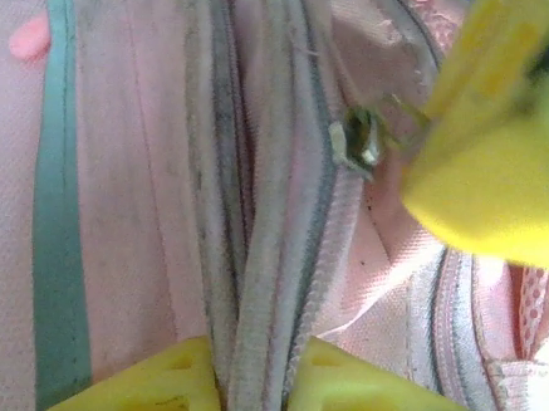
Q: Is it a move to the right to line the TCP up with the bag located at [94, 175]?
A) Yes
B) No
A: B
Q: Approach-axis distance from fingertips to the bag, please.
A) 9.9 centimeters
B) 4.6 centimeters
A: B
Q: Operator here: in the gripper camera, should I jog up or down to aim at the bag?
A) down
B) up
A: B
